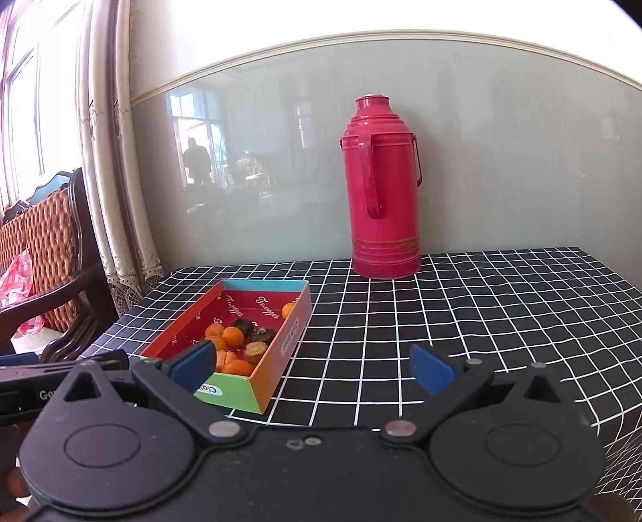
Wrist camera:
- distance from camera to the spot at pixel (514,274)? Answer in a sentence.
- The camera depth at the spot at pixel (514,274) is 0.504m.
- Need the farther of the spot at pixel (153,110) and the spot at pixel (516,425) from the camera. Answer in a sentence.
- Ranking the spot at pixel (153,110) and the spot at pixel (516,425) by depth, the farther comes out as the spot at pixel (153,110).
- If you measured straight from the spot at pixel (368,396) to the spot at pixel (313,214) with a ruler, what would you get? Answer in a sentence.
- Between the spot at pixel (368,396) and the spot at pixel (313,214), the distance is 0.484m.
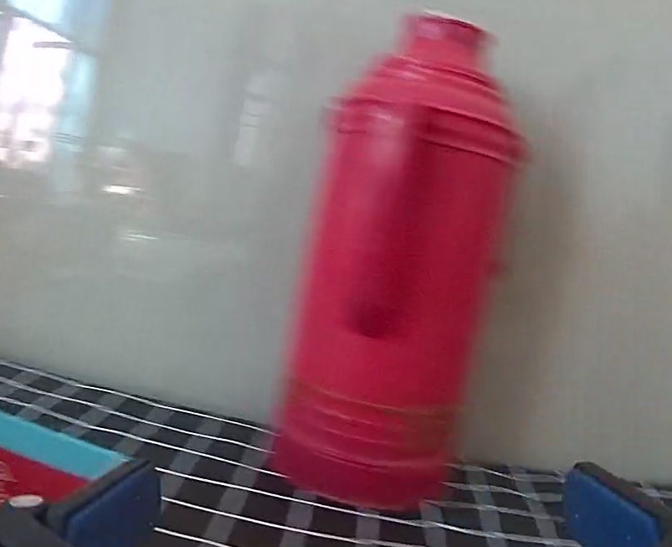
- distance from camera to the spot at pixel (618,303)? Answer in a sentence.
- The camera depth at the spot at pixel (618,303) is 0.541m.
- Need the farther of the spot at pixel (176,488) and the spot at pixel (369,59) from the camera. Answer in a sentence.
- Ranking the spot at pixel (176,488) and the spot at pixel (369,59) by depth, the farther comes out as the spot at pixel (369,59).
- If you measured straight from the spot at pixel (30,275) to the spot at pixel (642,304) with a ruler, what would you get? Answer in a sentence.
- Between the spot at pixel (30,275) and the spot at pixel (642,304), the distance is 0.593m.
